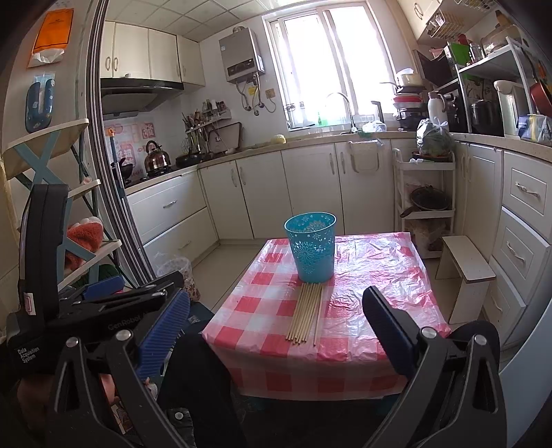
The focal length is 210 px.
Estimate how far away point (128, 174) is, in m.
1.249
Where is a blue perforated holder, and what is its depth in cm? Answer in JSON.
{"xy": [303, 234], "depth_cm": 48.4}
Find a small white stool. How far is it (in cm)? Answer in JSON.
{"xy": [455, 249], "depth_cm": 73.0}
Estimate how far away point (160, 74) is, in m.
1.268
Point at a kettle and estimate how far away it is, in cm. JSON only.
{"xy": [158, 159], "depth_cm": 151.3}
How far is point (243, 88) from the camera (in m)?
1.725
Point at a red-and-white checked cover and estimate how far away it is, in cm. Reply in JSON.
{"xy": [347, 364], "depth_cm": 31.0}
